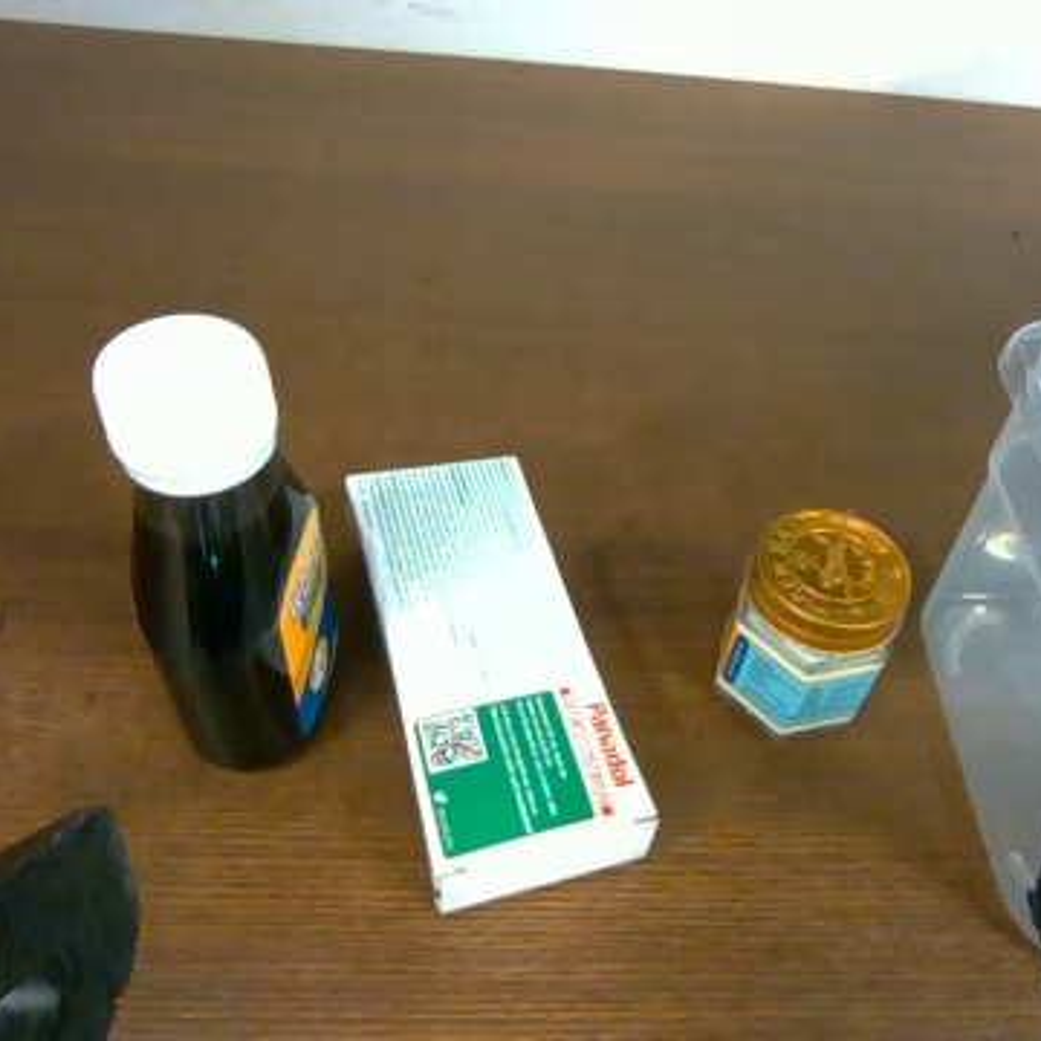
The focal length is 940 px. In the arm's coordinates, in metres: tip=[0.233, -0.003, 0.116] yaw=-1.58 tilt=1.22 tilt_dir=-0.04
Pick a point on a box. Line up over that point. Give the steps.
Box: pixel (539, 811)
Where the gripper would land: below the image
Error right in the image ≈ -0.001 m
Error up in the image ≈ 0.056 m
Image right, in the arm's axes = (cos(yaw), sin(yaw)) = (cos(-1.58), sin(-1.58)) = (-0.009, -1.000)
Image up, in the arm's axes = (-sin(yaw), cos(yaw)) = (1.000, -0.009)
Move = error right × image right + error up × image up = -0.001 × (-0.009, -1.000) + 0.056 × (1.000, -0.009) = (0.056, 0.000) m
Goal = tip + move = (0.233, -0.003) + (0.056, 0.000) = (0.289, -0.003) m
Length of the move = √(0.056² + 0.000²) = 0.056 m
Already lined up (within 0.02 m)? 0.056 ≥ 0.02, so no
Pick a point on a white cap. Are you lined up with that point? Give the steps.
White cap: pixel (177, 371)
Where the gripper would land: below the image
Error right in the image ≈ -0.074 m
Error up in the image ≈ 0.096 m
Image right, in the arm's axes = (cos(yaw), sin(yaw)) = (cos(-1.58), sin(-1.58)) = (-0.009, -1.000)
Image up, in the arm's axes = (-sin(yaw), cos(yaw)) = (1.000, -0.009)
Move = error right × image right + error up × image up = -0.074 × (-0.009, -1.000) + 0.096 × (1.000, -0.009) = (0.097, 0.073) m
Goal = tip + move = (0.233, -0.003) + (0.097, 0.073) = (0.330, 0.070) m
Length of the move = √(0.097² + 0.073²) = 0.121 m
Lined up (within 0.02 m)? 0.121 ≥ 0.02, so no
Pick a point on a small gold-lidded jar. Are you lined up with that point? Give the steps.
Small gold-lidded jar: pixel (828, 582)
Where the gripper would land: below the image
Error right in the image ≈ 0.066 m
Error up in the image ≈ 0.108 m
Image right, in the arm's axes = (cos(yaw), sin(yaw)) = (cos(-1.58), sin(-1.58)) = (-0.009, -1.000)
Image up, in the arm's axes = (-sin(yaw), cos(yaw)) = (1.000, -0.009)
Move = error right × image right + error up × image up = 0.066 × (-0.009, -1.000) + 0.108 × (1.000, -0.009) = (0.107, -0.067) m
Goal = tip + move = (0.233, -0.003) + (0.107, -0.067) = (0.340, -0.070) m
Length of the move = √(0.107² + (-0.067)²) = 0.126 m
Lined up (within 0.02 m)? 0.126 ≥ 0.02, so no
